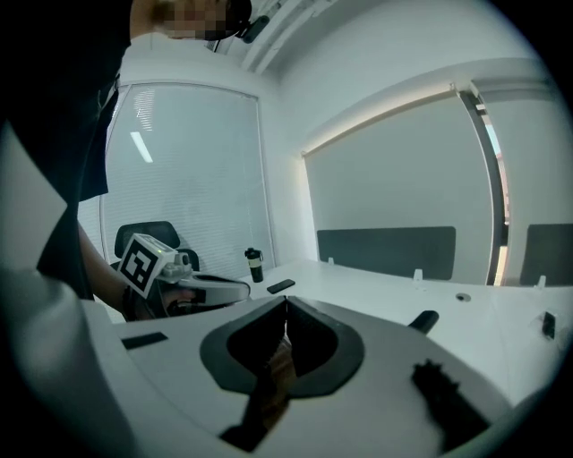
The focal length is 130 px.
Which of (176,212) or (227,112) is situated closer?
(176,212)

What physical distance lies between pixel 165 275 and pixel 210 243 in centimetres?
75.8

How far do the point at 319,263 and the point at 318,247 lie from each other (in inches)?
4.80

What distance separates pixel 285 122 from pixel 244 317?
157.3 cm

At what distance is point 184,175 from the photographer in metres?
0.722

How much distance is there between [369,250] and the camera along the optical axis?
0.671m

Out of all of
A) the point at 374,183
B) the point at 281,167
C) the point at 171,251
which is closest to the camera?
the point at 171,251

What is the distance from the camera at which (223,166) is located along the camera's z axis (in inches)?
34.42

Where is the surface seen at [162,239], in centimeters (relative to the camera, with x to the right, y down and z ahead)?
(-68.9, 6.9, 58.6)

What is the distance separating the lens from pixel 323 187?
1.097m

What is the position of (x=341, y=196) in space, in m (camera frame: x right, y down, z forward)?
(0.412, -0.233, 0.979)

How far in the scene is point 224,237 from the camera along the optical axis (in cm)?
86.8

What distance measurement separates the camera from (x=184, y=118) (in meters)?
0.681

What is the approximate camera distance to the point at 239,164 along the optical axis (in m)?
0.946

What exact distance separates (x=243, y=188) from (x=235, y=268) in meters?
0.590

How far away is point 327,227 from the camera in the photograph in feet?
3.686

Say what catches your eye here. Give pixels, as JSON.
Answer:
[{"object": "thick black bar", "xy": [423, 319]}]

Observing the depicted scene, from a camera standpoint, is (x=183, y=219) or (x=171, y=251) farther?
(x=183, y=219)
